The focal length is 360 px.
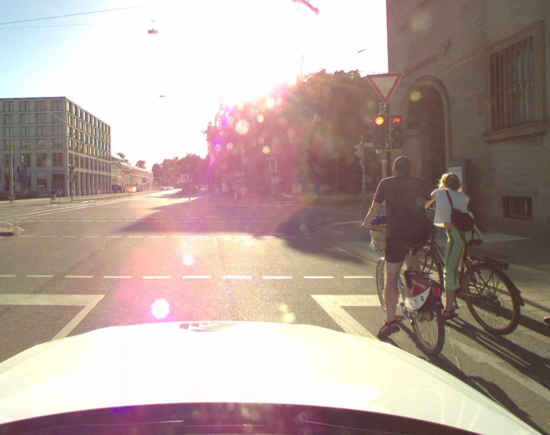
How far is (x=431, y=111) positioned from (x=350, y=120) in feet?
101

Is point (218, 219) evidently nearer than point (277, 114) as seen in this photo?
Yes

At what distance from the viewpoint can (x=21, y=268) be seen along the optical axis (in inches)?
245

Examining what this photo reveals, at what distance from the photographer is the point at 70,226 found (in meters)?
13.2

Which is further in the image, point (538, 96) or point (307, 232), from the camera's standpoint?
point (307, 232)

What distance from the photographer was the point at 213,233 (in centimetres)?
1186

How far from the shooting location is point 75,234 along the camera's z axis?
11035 mm

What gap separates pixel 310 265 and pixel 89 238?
668cm

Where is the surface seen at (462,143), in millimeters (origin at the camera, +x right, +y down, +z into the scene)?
(5249, -2169, 11584)

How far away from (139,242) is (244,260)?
12.1 feet

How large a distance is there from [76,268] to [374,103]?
4321 cm

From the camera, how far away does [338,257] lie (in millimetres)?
8477

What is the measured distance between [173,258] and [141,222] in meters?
8.41

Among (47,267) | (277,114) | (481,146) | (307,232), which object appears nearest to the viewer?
(47,267)

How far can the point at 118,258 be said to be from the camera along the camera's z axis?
743cm

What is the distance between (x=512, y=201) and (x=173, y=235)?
916 cm

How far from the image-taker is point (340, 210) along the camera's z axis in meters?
21.4

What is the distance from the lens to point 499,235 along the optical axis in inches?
395

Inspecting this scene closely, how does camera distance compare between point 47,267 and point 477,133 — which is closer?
point 47,267

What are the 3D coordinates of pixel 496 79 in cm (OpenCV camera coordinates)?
(551, -353, 1024)

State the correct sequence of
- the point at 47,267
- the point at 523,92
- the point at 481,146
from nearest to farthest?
the point at 47,267
the point at 523,92
the point at 481,146

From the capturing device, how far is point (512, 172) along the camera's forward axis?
32.8ft

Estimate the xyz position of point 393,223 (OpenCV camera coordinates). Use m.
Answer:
(1.15, 0.04, 4.00)
